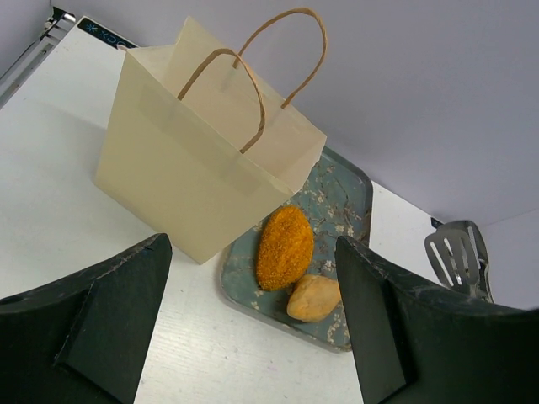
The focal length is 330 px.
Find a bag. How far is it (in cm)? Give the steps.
Location: (188, 162)
Edges: (111, 114), (313, 164)
Apparent size = √((313 - 111)² + (164 - 114)²) = 208 px
Real size ≈ 23.4 cm
Depth = focal length · real size / apparent size = 330 · 23.4 / 208 = 37.1 cm
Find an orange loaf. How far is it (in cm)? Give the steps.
Location: (287, 244)
Edges: (279, 288), (293, 206)
Apparent size = √((293 - 279)² + (288 - 206)²) = 83 px
Real size ≈ 15.7 cm
Depth = focal length · real size / apparent size = 330 · 15.7 / 83 = 62.4 cm
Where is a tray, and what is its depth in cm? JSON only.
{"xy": [333, 198], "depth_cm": 76.3}
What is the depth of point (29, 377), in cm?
6.5
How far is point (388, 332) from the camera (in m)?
0.09
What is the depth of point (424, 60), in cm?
59.5
